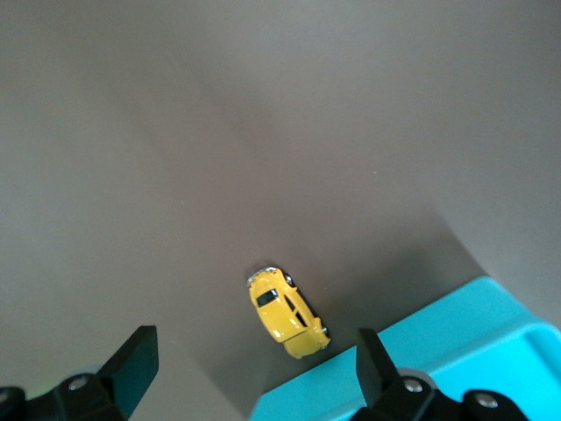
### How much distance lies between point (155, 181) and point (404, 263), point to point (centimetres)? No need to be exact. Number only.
28

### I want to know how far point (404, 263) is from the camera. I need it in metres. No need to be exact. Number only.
0.34

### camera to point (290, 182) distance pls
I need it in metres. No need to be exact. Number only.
0.34

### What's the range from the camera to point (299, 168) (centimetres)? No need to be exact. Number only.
34

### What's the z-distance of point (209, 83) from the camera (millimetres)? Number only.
332

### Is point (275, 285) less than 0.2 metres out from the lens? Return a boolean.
false

